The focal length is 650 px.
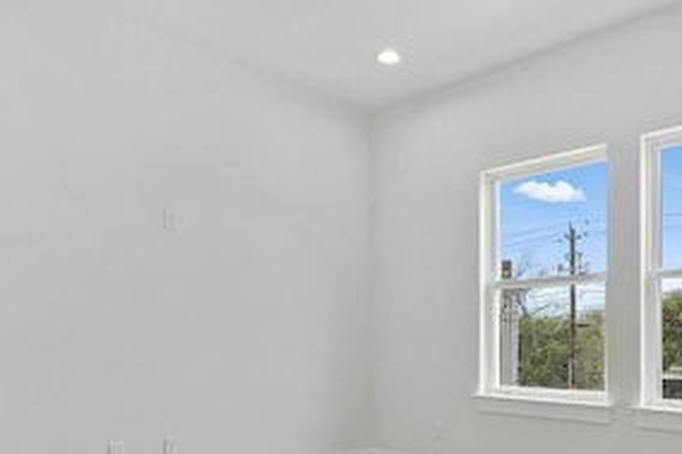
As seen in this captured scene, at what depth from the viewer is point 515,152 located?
4200 millimetres

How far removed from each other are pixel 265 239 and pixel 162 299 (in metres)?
0.83

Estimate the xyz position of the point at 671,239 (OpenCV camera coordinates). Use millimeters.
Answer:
(1821, 70, 3415)

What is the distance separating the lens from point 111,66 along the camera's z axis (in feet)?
12.9

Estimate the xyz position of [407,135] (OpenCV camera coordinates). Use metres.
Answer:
(0.52, -0.64, 4.96)

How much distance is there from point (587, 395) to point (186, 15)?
3146mm

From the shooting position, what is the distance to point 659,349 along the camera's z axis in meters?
3.34

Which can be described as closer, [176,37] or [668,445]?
[668,445]

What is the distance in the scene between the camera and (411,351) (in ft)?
15.2

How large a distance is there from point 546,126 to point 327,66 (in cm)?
147

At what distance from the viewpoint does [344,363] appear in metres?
4.75

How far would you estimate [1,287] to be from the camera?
338cm

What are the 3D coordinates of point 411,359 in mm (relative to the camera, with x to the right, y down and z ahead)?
(534, 982, 4631)

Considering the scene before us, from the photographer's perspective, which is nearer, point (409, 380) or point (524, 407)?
point (524, 407)

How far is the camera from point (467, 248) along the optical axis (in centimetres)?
440

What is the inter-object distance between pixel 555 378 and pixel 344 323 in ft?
5.35

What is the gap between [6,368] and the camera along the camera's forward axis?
3.33 metres

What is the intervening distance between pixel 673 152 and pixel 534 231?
0.99 m

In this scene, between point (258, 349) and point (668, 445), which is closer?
point (668, 445)

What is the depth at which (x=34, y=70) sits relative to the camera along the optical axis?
368 cm

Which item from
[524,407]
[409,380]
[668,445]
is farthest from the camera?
[409,380]

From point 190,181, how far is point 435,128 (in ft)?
5.74

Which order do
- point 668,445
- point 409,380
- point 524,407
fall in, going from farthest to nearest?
point 409,380 > point 524,407 > point 668,445
